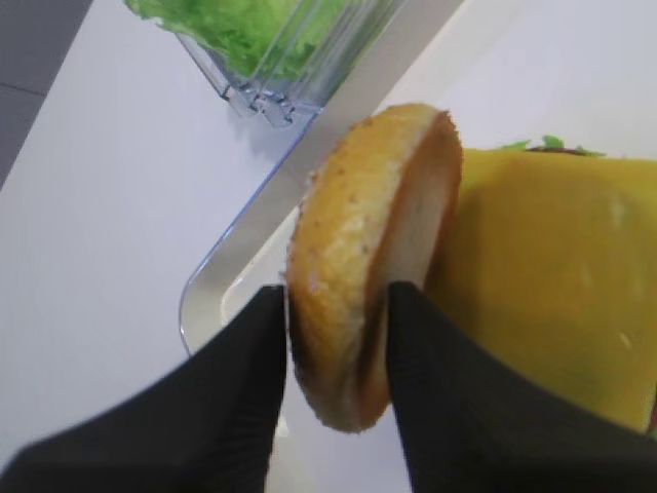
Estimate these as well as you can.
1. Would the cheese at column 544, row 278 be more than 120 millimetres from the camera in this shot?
Yes.
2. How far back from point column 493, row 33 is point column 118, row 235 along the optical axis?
Approximately 204 millimetres.
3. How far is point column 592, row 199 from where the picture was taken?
Approximately 145 millimetres.
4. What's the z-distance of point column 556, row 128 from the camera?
Approximately 207 millimetres.
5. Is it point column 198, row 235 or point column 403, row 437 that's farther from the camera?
Point column 198, row 235.
